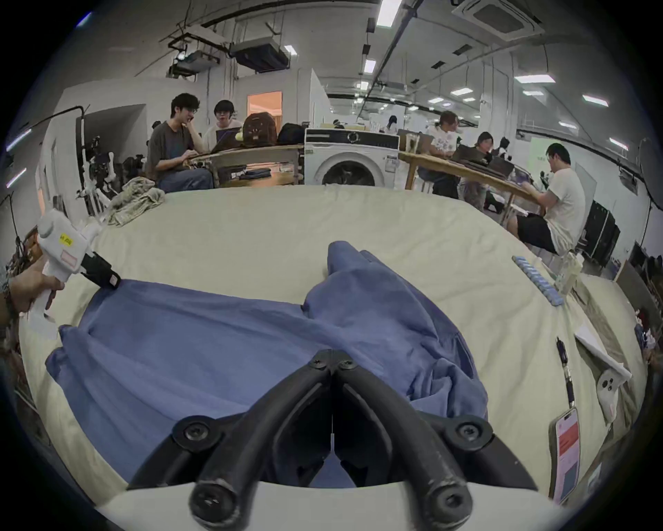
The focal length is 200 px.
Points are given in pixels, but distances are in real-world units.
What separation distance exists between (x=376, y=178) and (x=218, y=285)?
3.817ft

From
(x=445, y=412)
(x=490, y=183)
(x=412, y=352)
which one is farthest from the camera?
(x=490, y=183)

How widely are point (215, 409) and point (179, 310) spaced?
0.159 meters

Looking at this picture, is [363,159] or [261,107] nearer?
[363,159]

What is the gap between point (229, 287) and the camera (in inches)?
10.72

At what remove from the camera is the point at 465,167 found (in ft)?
3.436

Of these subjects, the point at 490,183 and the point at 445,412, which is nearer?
the point at 445,412

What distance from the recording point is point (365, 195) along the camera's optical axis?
0.684m

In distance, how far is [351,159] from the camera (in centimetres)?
109.8

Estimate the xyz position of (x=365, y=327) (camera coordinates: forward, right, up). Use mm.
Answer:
(199, 36, -65)

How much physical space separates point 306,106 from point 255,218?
5.917m

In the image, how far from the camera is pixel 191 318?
0.710ft

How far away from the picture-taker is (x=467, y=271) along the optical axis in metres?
0.334

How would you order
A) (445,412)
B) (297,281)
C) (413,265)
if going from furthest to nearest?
(413,265)
(297,281)
(445,412)

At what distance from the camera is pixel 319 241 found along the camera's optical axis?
1.276 ft

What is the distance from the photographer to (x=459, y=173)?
1.026 meters

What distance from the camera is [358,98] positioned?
537.4 cm

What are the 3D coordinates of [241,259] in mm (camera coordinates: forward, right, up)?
(332, -163, 12)

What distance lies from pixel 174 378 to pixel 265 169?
6.633 ft

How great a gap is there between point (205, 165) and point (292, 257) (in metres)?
1.626

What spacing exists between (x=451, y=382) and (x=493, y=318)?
0.557ft

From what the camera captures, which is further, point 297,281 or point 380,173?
point 380,173

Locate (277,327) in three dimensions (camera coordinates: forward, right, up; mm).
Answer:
(215, -63, -71)
